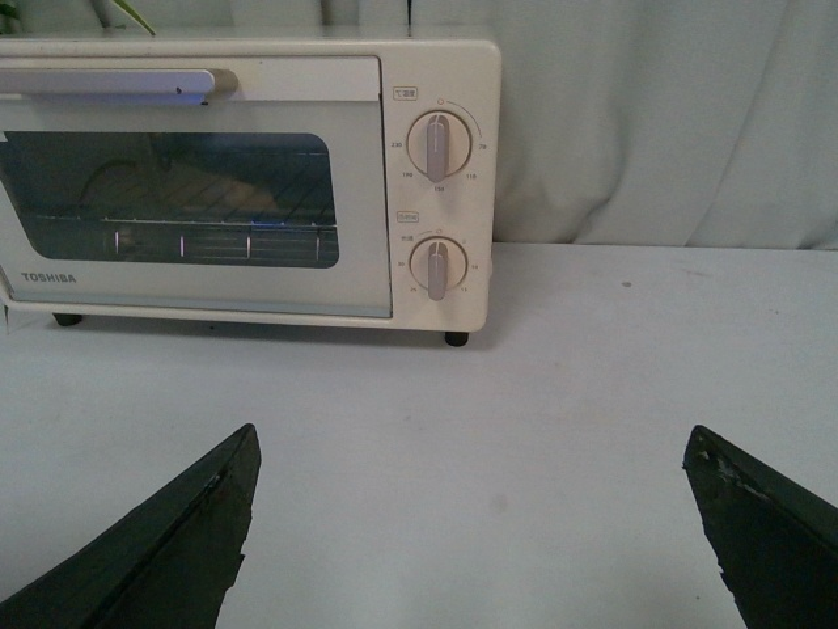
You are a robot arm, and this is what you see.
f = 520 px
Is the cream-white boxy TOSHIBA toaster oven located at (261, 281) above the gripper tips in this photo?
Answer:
yes
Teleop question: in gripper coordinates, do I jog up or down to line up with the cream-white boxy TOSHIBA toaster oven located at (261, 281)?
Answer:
down
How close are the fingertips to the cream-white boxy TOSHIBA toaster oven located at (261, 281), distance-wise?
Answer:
about 28 centimetres
